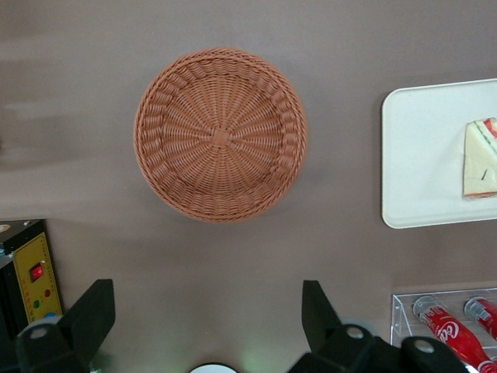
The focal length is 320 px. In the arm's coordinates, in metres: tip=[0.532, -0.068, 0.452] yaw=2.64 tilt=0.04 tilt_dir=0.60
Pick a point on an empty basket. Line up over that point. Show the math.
Empty basket: at (221, 135)
Spot straight below the gripper: (230, 163)
Offset right in the image ≈ -0.017 m
Offset up in the image ≈ 0.051 m
Image right, in the arm's axes = (cos(yaw), sin(yaw)) = (cos(2.64), sin(2.64)) = (-0.877, 0.481)
Image up, in the arm's axes = (-sin(yaw), cos(yaw)) = (-0.481, -0.877)
Move = offset right · image right + offset up · image up = -0.017 · (-0.877, 0.481) + 0.051 · (-0.481, -0.877) = (-0.010, -0.053) m
Goal = tip + move = (0.532, -0.068) + (-0.010, -0.053) = (0.522, -0.121) m
Distance to move = √((-0.010)² + (-0.053)²) = 0.054 m
Lined up before moving (within 0.02 m)? 0.054 ≥ 0.02, so no
